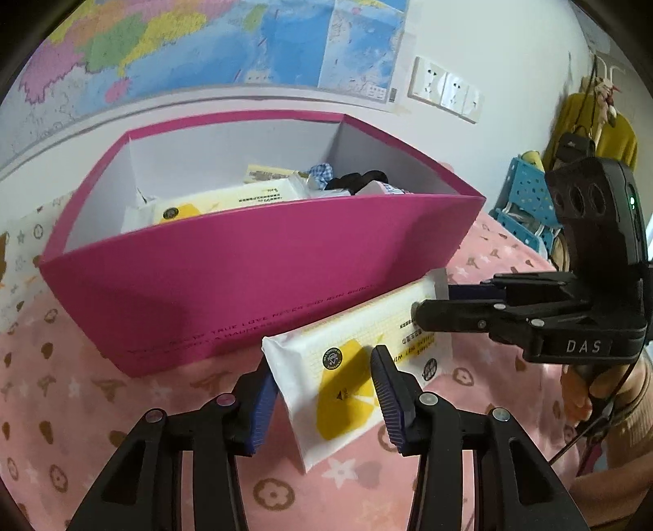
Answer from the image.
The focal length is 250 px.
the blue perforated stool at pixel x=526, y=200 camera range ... 63.2 cm
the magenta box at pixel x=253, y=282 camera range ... 12.0 cm
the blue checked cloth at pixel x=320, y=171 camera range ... 30.9 cm
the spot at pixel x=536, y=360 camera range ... 8.3 cm
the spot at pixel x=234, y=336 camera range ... 14.6 cm
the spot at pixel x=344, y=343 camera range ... 11.5 cm
